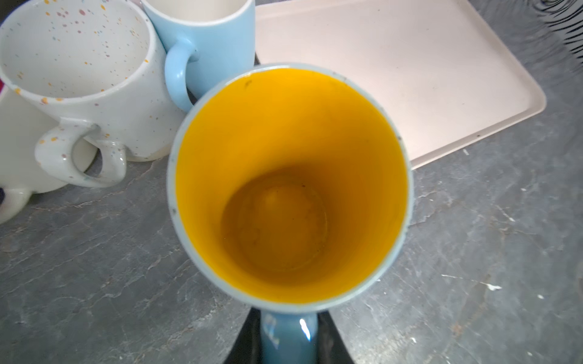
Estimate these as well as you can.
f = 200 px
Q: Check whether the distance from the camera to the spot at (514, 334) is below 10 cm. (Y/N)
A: N
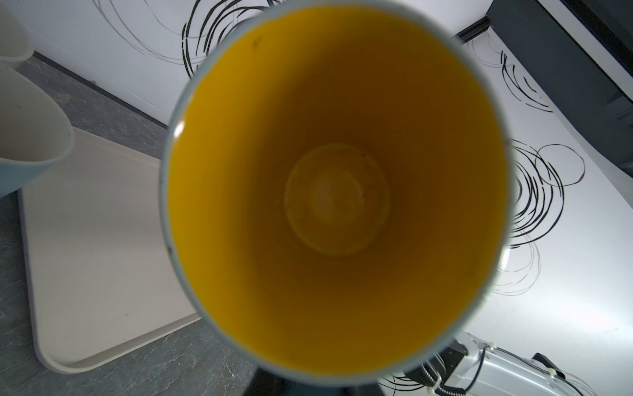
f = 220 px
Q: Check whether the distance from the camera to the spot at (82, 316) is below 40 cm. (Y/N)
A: Y
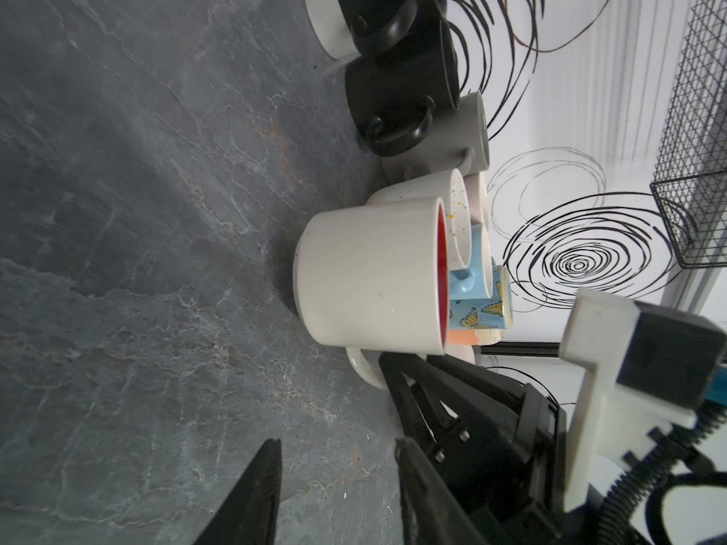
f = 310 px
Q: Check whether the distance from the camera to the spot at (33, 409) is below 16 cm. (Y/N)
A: Y
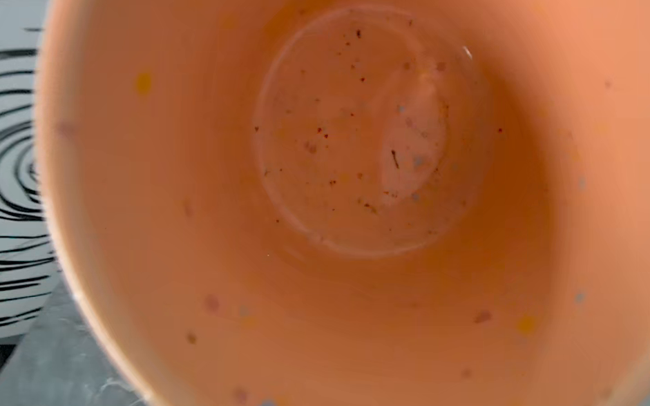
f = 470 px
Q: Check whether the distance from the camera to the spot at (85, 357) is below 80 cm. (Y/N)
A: Y
